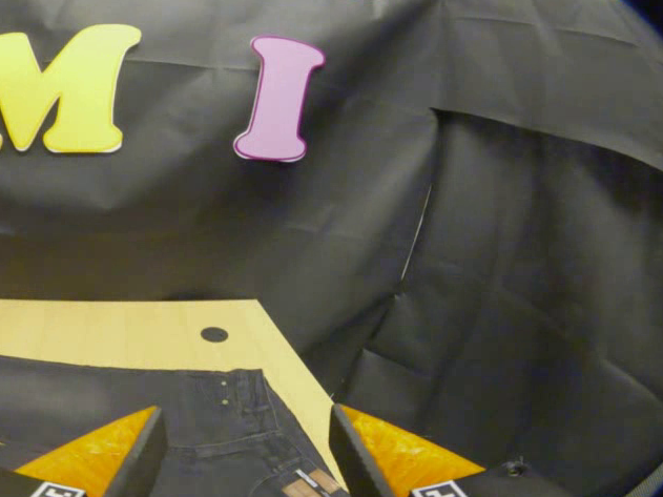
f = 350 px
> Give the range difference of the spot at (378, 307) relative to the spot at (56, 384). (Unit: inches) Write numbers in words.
Twenty-six inches
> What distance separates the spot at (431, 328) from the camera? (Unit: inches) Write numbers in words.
Thirty-six inches
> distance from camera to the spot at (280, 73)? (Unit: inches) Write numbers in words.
Twenty-seven inches
